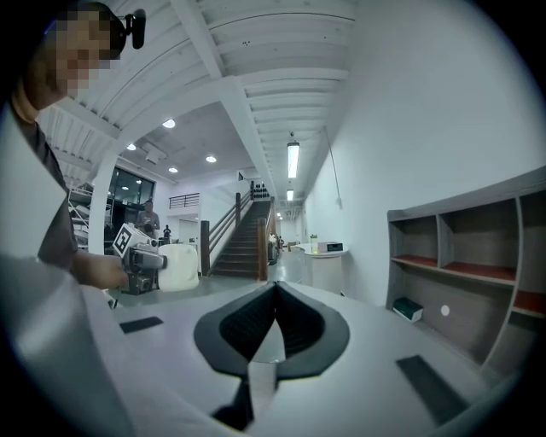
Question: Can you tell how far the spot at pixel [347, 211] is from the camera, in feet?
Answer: I'd say 4.6 feet.

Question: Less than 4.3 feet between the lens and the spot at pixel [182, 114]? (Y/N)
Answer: N

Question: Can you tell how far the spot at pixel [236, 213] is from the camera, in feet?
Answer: Its depth is about 15.3 feet.

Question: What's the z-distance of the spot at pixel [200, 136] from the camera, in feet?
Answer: Maybe 14.9 feet.

